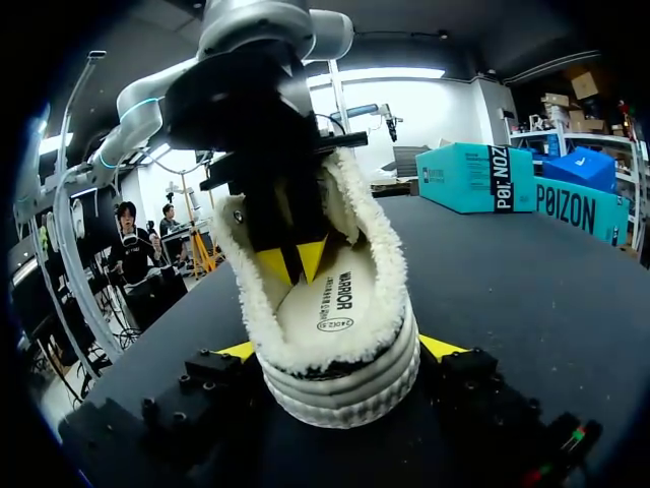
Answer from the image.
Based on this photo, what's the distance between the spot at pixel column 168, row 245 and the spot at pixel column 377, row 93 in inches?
About 176.4 inches apart.
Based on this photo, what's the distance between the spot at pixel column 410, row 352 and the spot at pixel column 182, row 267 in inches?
About 168.6 inches apart.
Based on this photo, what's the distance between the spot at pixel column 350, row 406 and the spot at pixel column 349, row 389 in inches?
About 0.3 inches apart.
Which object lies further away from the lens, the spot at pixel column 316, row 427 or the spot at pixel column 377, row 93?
My answer is the spot at pixel column 377, row 93.
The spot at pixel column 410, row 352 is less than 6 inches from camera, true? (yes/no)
Yes
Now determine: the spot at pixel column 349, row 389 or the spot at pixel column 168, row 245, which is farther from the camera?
The spot at pixel column 168, row 245 is further.
